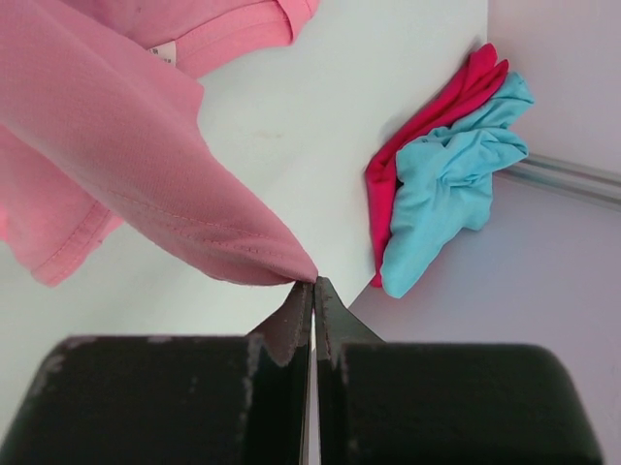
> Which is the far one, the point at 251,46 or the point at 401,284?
point at 401,284
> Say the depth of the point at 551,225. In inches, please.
18.3
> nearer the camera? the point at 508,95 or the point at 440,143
point at 440,143
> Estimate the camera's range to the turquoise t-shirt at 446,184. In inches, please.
15.4
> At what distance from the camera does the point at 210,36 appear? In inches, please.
8.1
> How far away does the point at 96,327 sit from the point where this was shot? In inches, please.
8.9
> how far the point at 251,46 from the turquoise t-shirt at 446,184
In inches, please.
9.8
